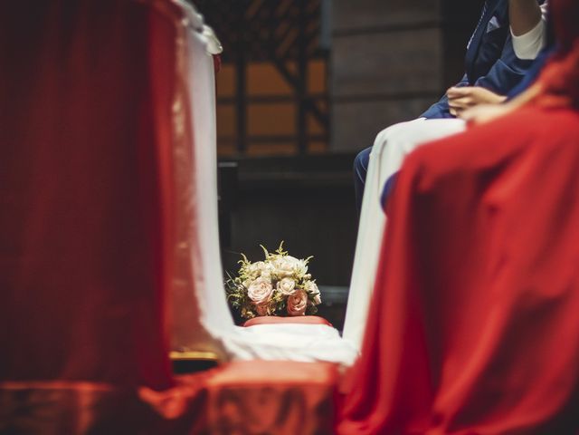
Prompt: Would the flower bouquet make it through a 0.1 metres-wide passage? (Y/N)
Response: N

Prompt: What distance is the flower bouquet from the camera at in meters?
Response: 2.93 metres

